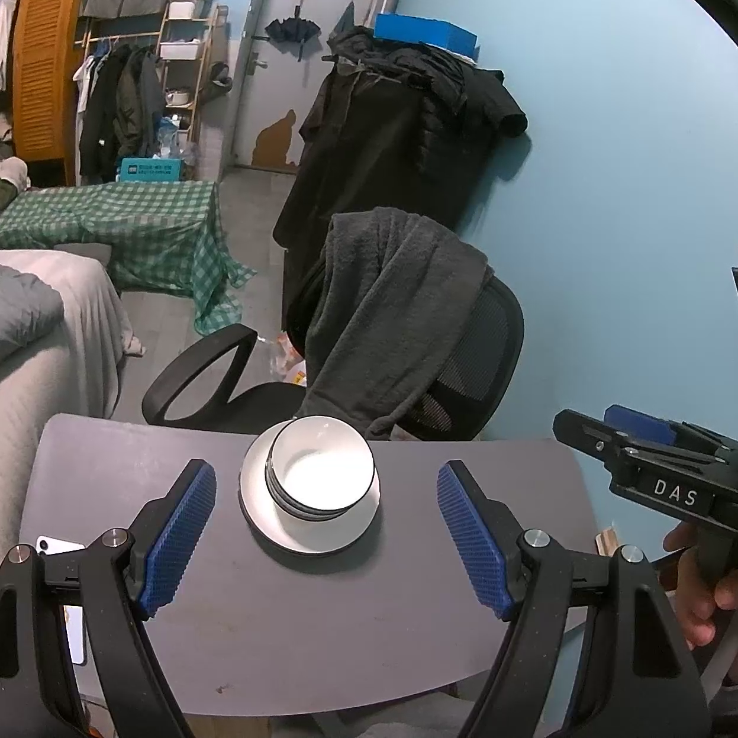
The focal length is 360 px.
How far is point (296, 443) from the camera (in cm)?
35.6
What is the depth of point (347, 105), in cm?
71.5
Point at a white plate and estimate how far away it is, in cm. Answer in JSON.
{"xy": [312, 538], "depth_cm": 35.8}
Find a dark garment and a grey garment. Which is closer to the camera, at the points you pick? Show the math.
Dark garment: at (97, 141), depth ≈ 129.1 cm
Grey garment: at (403, 284), depth ≈ 57.7 cm
Compare the depths: 57.7 < 129.1
Closer to the camera: grey garment
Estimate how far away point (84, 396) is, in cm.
86.6
